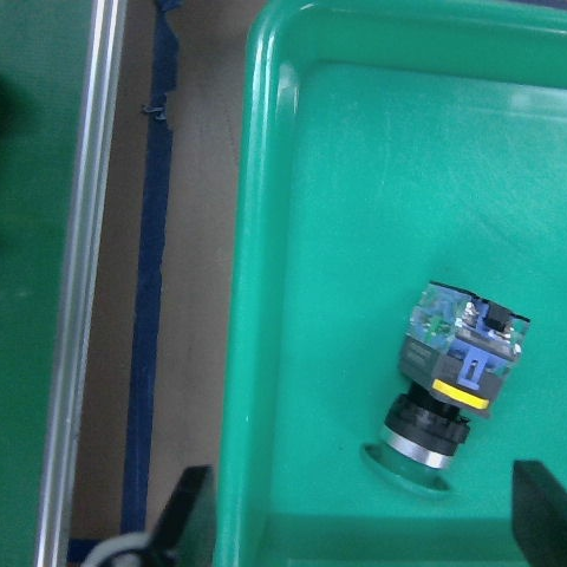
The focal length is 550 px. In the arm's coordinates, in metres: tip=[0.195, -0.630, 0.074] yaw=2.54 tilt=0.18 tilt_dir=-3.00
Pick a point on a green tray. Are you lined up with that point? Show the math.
Green tray: at (500, 150)
Spot straight below the gripper: (324, 419)
Offset right in the picture ~ 0.080 m
Offset up in the picture ~ 0.115 m
Picture right, in the arm's axes = (cos(yaw), sin(yaw)) = (cos(2.54), sin(2.54)) = (-0.824, 0.566)
Picture up, in the arm's axes = (-sin(yaw), cos(yaw)) = (-0.566, -0.824)
Move = offset right * picture right + offset up * picture up = 0.080 * (-0.824, 0.566) + 0.115 * (-0.566, -0.824) = (-0.131, -0.049) m
New position = tip + move = (0.195, -0.630) + (-0.131, -0.049) = (0.064, -0.679) m
Distance to move = sqrt((-0.131)**2 + (-0.049)**2) = 0.140 m
Lined up (within 0.02 m)? 0.140 >= 0.02, so no
